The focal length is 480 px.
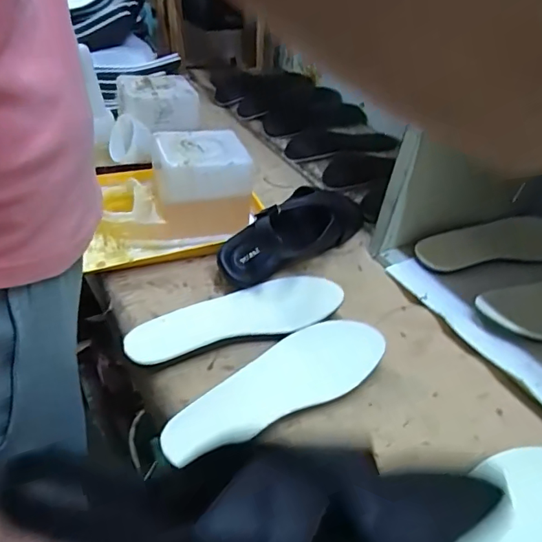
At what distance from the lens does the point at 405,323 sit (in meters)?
0.579

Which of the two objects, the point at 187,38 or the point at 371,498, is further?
the point at 187,38

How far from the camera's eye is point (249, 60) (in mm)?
1225

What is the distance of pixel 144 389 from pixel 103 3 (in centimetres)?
91.8

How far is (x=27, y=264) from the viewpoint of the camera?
323mm

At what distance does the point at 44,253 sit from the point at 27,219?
0.118 ft

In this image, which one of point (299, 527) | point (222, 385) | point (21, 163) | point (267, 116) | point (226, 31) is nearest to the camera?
point (299, 527)

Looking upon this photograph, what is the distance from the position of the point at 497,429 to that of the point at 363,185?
44.7 cm

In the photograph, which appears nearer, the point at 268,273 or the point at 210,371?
the point at 210,371

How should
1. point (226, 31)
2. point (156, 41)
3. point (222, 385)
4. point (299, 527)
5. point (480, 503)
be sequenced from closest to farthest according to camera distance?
point (299, 527)
point (480, 503)
point (222, 385)
point (226, 31)
point (156, 41)

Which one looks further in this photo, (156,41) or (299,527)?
(156,41)

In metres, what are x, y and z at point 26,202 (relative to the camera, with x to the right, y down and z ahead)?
(-0.152, -0.042, 0.300)

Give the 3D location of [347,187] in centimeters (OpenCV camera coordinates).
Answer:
(12.8, -14.0, 80.8)

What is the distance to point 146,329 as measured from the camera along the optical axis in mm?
509

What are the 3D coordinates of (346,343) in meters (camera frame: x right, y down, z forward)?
(0.079, 0.076, 0.507)

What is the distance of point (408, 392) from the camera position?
19.64 inches

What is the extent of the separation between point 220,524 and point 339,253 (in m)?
0.499

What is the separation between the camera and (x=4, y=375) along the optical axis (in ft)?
1.121

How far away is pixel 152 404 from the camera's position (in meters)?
0.483

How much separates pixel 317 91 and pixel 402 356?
772mm

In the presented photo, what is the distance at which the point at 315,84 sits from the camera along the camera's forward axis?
1133mm

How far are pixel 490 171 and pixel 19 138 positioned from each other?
2.163 ft

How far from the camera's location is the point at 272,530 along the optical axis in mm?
218
